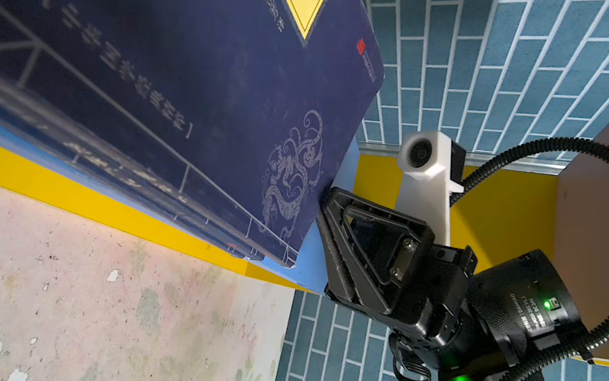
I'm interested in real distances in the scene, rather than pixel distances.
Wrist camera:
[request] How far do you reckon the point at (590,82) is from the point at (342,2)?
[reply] 22.7 inches
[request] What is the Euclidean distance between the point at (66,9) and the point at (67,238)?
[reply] 9.1 inches
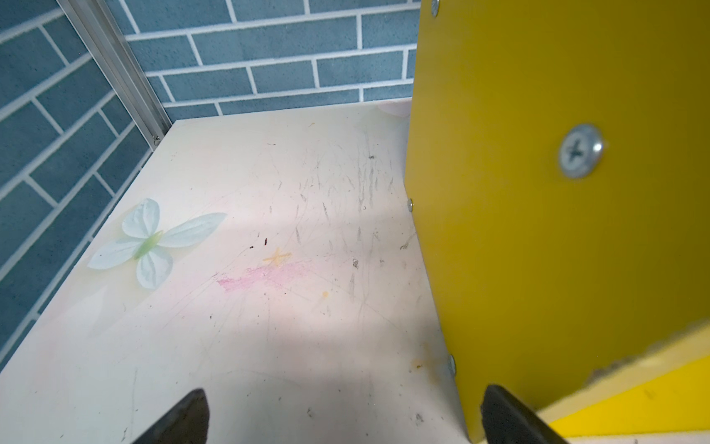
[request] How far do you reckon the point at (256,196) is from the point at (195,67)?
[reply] 9.4 inches
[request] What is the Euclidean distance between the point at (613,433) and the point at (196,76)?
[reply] 20.8 inches
